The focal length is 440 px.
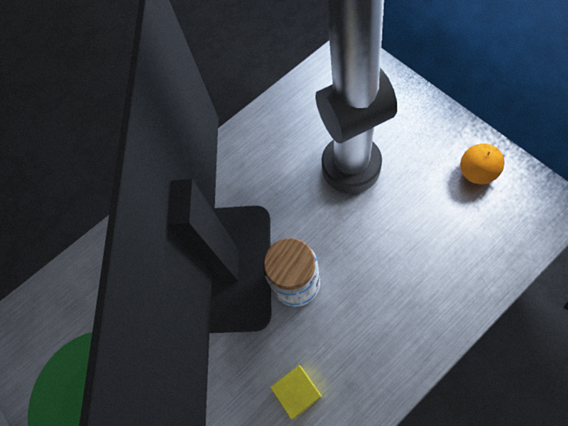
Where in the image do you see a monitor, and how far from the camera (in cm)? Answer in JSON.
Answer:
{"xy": [169, 246], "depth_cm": 49.8}

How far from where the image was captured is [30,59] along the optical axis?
1.910 meters

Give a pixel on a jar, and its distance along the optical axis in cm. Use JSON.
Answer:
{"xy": [292, 272], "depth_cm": 61.3}

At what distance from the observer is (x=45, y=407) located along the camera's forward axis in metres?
0.690

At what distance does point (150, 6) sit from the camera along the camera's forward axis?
0.484 m

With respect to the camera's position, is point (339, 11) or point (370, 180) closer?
point (339, 11)

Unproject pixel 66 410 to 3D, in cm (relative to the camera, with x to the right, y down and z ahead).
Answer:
(-34.3, 31.1, 69.3)

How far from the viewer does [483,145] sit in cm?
73.1

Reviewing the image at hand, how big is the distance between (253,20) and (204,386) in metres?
1.638

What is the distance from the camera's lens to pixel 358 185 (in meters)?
0.758

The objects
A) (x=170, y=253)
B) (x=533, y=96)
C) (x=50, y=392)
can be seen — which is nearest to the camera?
(x=170, y=253)

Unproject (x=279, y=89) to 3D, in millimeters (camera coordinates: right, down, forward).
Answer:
(-9, -250, 892)

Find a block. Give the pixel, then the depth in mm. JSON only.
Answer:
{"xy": [295, 392], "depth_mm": 623}

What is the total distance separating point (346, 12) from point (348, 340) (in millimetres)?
472

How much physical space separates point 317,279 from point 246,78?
1.269 m

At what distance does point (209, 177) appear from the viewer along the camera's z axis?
697 mm

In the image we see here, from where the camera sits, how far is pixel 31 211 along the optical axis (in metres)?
1.615

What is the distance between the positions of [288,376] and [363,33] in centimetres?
46.5

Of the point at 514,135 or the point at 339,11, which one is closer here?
the point at 339,11

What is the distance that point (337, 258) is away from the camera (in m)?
0.745
